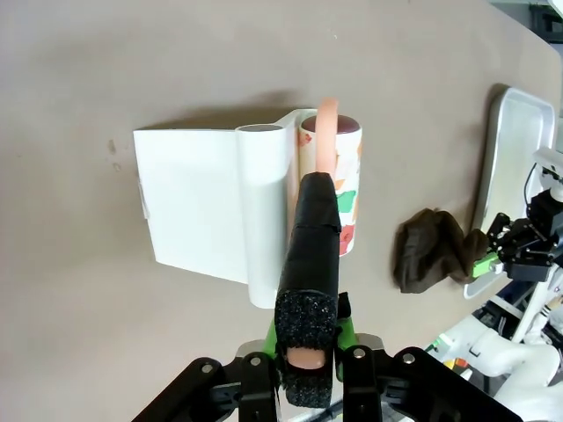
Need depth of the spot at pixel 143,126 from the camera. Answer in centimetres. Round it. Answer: Roughly 20 cm.
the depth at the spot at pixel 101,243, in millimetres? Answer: Roughly 214 mm.
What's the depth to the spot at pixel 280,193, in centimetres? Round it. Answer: Roughly 16 cm.
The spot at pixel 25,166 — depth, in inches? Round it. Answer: Roughly 7 in.
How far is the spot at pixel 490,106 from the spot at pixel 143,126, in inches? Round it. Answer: Roughly 18 in.
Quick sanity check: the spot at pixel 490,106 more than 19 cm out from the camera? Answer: Yes.
